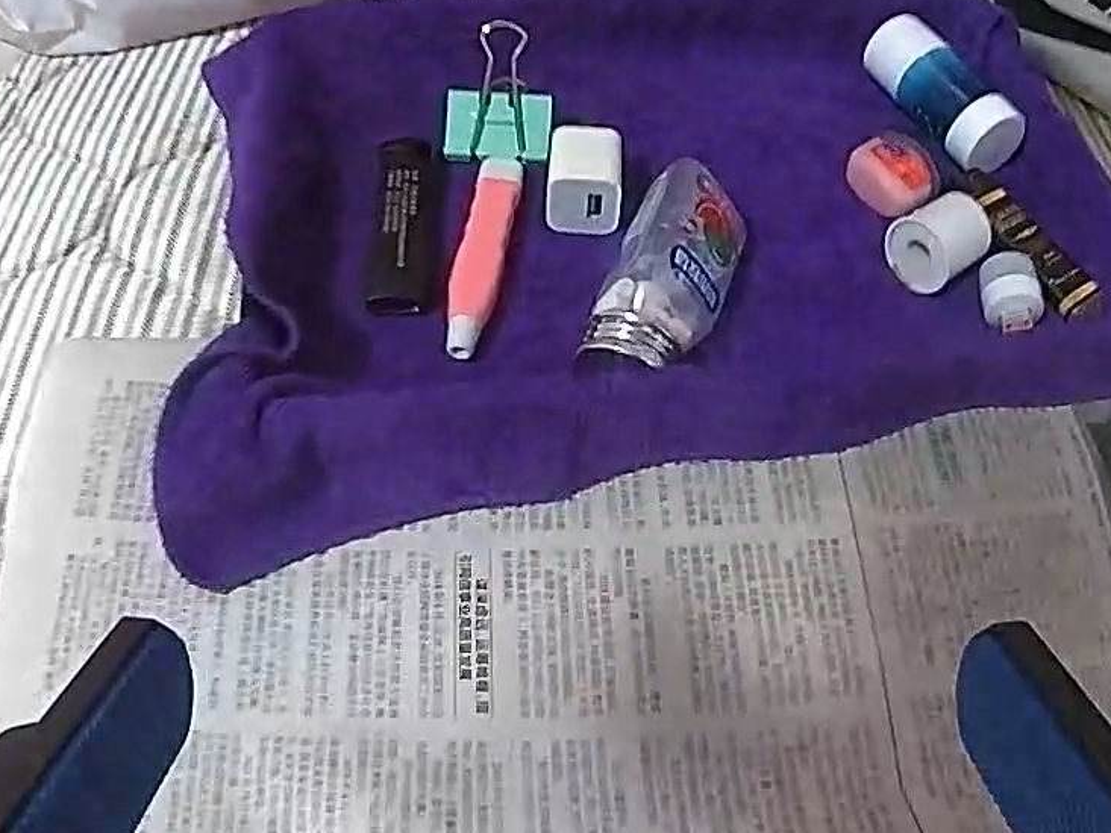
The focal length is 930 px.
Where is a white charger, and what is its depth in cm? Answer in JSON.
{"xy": [585, 179], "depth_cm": 32.1}
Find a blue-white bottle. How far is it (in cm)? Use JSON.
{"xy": [938, 85], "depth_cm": 36.5}
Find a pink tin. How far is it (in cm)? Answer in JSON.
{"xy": [893, 167], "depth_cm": 34.4}
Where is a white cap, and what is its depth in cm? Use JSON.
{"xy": [934, 241], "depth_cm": 31.6}
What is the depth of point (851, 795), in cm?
23.0
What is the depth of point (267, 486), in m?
0.25
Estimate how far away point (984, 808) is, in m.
0.23
